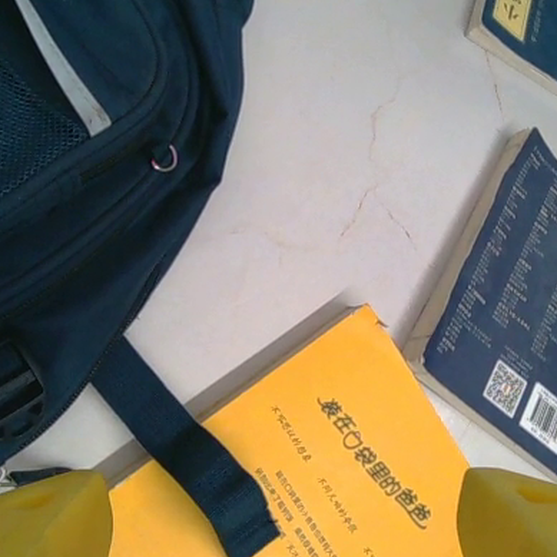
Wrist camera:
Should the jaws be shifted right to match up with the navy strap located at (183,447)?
no
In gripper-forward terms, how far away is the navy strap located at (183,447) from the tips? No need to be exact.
Close to 5 in.
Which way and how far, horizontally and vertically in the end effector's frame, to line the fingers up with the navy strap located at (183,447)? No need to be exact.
Shift 2 in to the left and 4 in down.
